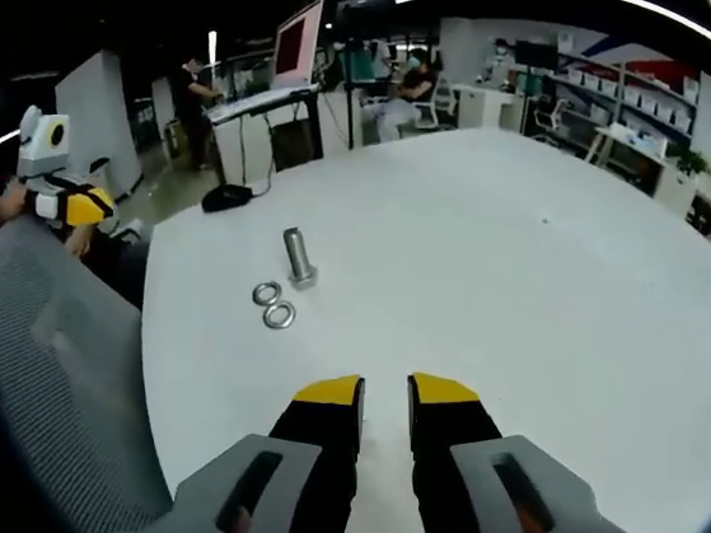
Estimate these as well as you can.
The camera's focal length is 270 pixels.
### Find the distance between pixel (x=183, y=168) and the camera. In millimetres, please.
Approx. 3518 millimetres.

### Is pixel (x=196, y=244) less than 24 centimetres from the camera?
No.

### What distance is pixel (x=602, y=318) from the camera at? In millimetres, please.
Approx. 213 millimetres.

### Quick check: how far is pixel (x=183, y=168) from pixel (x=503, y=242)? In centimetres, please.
Approx. 465.9 centimetres.

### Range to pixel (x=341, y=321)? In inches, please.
Approx. 10.4 inches.

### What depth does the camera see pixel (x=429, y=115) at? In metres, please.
Approx. 2.156 metres.

